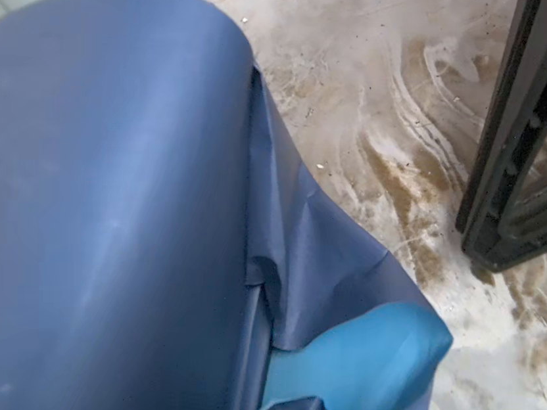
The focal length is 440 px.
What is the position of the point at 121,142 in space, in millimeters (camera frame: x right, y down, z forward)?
(-25, -10, 88)

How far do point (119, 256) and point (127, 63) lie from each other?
0.118 feet

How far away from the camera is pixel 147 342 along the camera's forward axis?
83 millimetres

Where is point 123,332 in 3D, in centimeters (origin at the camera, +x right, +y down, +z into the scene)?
(-2.3, 1.9, 8.0)

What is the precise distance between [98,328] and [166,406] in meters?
0.02

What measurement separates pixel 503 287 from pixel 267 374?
0.08 m

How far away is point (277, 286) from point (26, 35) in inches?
3.08

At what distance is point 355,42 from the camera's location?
8.11 inches

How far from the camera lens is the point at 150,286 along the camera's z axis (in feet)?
0.28

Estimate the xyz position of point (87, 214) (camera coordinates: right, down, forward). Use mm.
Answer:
(-29, 1, 83)

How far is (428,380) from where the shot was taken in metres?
0.12

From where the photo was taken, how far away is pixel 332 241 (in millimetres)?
148

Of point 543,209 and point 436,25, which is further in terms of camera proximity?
point 436,25

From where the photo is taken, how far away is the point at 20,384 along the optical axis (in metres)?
0.07

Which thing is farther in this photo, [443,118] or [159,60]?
[443,118]

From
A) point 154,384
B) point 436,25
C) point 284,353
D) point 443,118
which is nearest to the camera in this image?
point 154,384

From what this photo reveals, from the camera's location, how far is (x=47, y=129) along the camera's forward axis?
9.4 cm

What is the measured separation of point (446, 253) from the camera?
142mm

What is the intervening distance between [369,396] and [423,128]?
100 mm

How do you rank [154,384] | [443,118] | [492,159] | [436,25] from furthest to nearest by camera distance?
[436,25], [443,118], [492,159], [154,384]

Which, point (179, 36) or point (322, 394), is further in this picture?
point (322, 394)

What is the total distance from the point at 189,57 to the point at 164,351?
5.3cm

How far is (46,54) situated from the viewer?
0.10 metres
